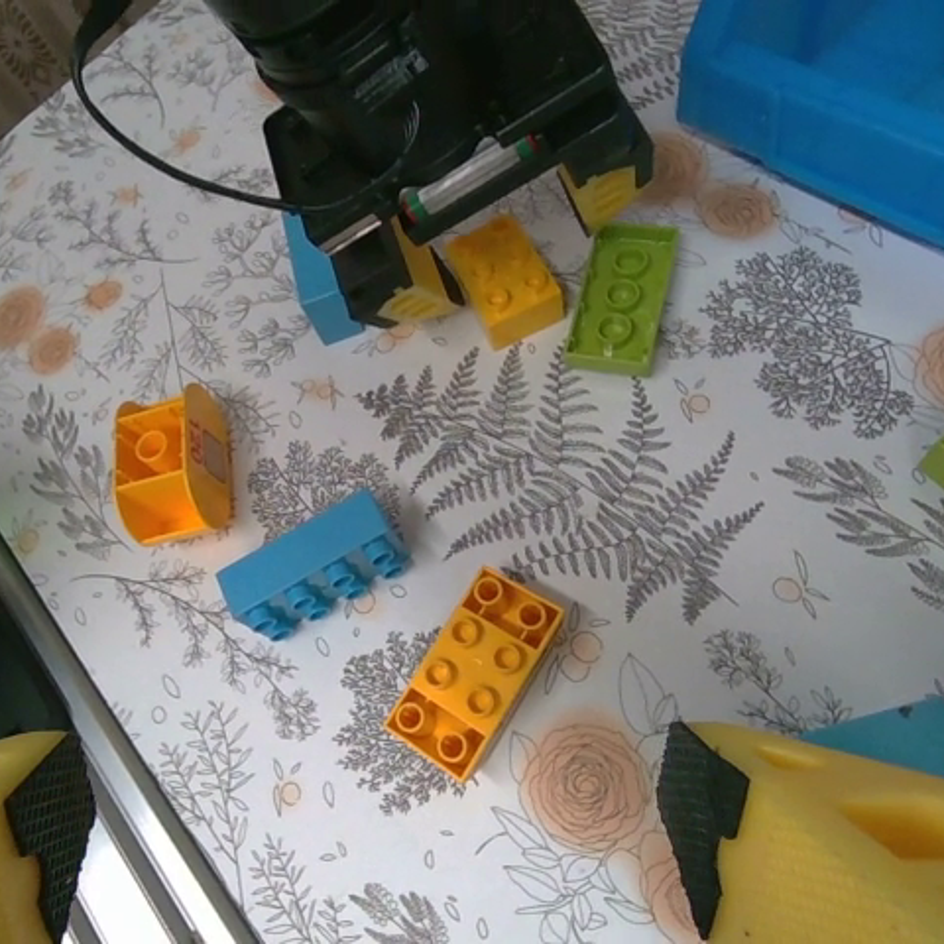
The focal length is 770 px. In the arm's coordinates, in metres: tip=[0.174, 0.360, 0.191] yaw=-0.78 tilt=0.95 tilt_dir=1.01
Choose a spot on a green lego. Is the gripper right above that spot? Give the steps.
Green lego: at (616, 325)
Where the gripper would land: (535, 825)
Error right in the image ≈ 0.052 m
Error up in the image ≈ 0.174 m
Image right, in the arm's axes = (cos(yaw), sin(yaw)) = (cos(-0.78), sin(-0.78)) = (0.711, -0.703)
Image up, in the arm's axes = (-sin(yaw), cos(yaw)) = (0.703, 0.711)
Move = error right × image right + error up × image up = 0.052 × (0.711, -0.703) + 0.174 × (0.703, 0.711) = (0.159, 0.087) m
New position = tip + move = (0.174, 0.360) + (0.159, 0.087) = (0.333, 0.447) m
Distance to move = √(0.159² + 0.087²) = 0.181 m
Lined up (within 0.02 m)? 0.181 ≥ 0.02, so no
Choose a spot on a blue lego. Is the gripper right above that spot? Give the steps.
Blue lego: at (288, 581)
Where the gripper would land: (535, 825)
Error right in the image ≈ -0.073 m
Error up in the image ≈ 0.078 m
Image right, in the arm's axes = (cos(yaw), sin(yaw)) = (cos(-0.78), sin(-0.78)) = (0.711, -0.703)
Image up, in the arm's axes = (-sin(yaw), cos(yaw)) = (0.703, 0.711)
Move = error right × image right + error up × image up = -0.073 × (0.711, -0.703) + 0.078 × (0.703, 0.711) = (0.003, 0.107) m
New position = tip + move = (0.174, 0.360) + (0.003, 0.107) = (0.177, 0.467) m
Distance to move = √(0.003² + 0.107²) = 0.107 m
Lined up (within 0.02 m)? 0.107 ≥ 0.02, so no
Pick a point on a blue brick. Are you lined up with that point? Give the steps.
Blue brick: at (317, 290)
Where the gripper would land: (535, 825)
Error right in the image ≈ -0.062 m
Error up in the image ≈ 0.200 m
Image right, in the arm's axes = (cos(yaw), sin(yaw)) = (cos(-0.78), sin(-0.78)) = (0.711, -0.703)
Image up, in the arm's axes = (-sin(yaw), cos(yaw)) = (0.703, 0.711)
Move = error right × image right + error up × image up = -0.062 × (0.711, -0.703) + 0.200 × (0.703, 0.711) = (0.097, 0.186) m
New position = tip + move = (0.174, 0.360) + (0.097, 0.186) = (0.271, 0.546) m
Distance to move = √(0.097² + 0.186²) = 0.210 m
Lined up (within 0.02 m)? 0.210 ≥ 0.02, so no
